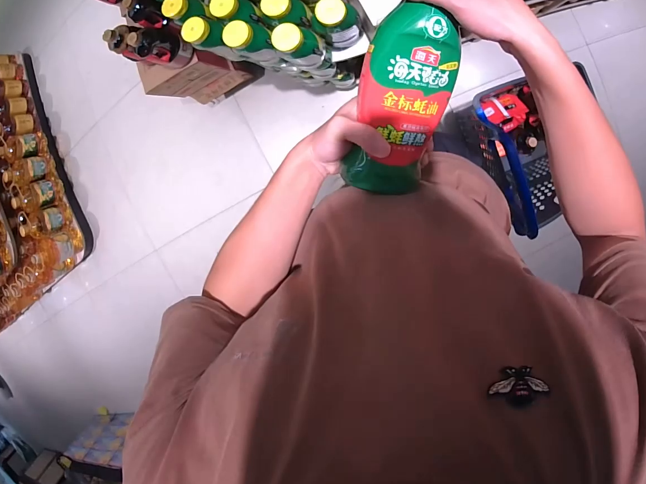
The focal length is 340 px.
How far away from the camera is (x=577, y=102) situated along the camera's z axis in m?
0.219

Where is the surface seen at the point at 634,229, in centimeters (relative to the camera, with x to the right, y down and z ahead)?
(31.1, -0.9, 23.8)

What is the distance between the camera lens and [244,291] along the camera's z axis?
39.4 centimetres

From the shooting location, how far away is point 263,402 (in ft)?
0.639

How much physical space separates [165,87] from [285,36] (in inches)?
28.20

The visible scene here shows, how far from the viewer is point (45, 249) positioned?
169.3 cm

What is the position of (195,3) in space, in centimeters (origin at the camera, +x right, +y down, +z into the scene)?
(-27.7, -49.8, 55.9)

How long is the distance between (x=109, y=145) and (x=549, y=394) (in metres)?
2.262

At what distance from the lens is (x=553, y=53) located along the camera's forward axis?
0.692 feet

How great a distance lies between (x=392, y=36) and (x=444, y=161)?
281 millimetres

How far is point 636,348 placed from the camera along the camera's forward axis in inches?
5.42

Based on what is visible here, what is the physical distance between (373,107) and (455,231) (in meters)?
0.145

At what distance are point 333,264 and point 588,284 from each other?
0.242 meters

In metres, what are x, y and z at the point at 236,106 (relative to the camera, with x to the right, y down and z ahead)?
(-0.412, -0.631, 1.492)

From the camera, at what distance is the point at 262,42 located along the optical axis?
1.945 feet

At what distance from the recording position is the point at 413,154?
1.136 ft

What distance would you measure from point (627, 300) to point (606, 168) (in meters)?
0.125

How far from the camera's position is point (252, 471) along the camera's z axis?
0.157 m
